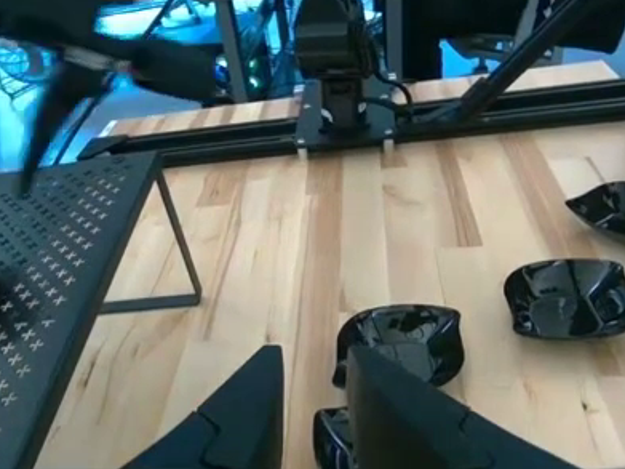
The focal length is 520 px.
How far ahead along the tool axis is the glossy black mini plate at <571, 295> from the TCP?

10 inches along the approach axis.

Side offset from my fingertips to the glossy black mini plate at <571, 295>?

I'd say 8 inches to the right.

